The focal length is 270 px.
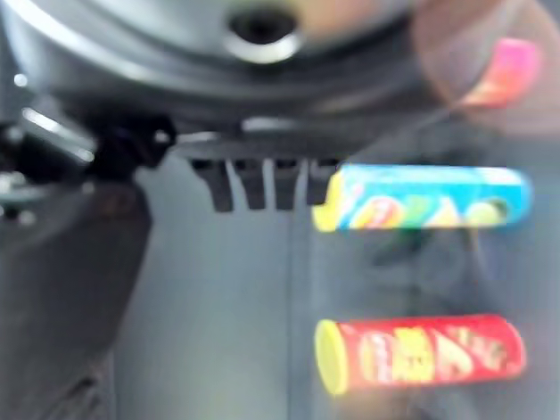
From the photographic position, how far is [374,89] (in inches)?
2.00

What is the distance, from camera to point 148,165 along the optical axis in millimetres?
74

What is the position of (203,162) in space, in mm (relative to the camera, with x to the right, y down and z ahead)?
(-30, -18, 105)

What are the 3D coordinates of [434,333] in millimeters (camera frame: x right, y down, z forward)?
(146, 116, 253)

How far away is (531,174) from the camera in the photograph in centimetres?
27.0

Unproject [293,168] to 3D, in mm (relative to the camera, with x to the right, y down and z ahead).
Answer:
(6, -18, 114)

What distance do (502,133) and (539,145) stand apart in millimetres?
37

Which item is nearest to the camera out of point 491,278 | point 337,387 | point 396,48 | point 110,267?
point 396,48

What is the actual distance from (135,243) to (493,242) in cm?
34.8

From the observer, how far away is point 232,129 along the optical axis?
0.204ft

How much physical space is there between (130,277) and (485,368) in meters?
0.317

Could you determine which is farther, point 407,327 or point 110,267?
point 407,327

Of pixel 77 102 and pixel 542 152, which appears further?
pixel 542 152

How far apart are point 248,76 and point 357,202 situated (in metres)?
0.214

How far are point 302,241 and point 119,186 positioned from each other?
0.365 metres

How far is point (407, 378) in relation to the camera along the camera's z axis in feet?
0.767

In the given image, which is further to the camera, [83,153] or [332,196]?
[332,196]

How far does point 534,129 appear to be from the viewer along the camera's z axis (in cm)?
27.2

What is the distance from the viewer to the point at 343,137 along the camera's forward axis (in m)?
0.067

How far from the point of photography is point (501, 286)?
282 mm

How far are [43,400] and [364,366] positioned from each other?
0.231m

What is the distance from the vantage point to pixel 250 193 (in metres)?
0.124

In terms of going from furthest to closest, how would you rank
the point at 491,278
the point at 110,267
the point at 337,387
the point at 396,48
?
the point at 491,278 > the point at 337,387 > the point at 110,267 > the point at 396,48
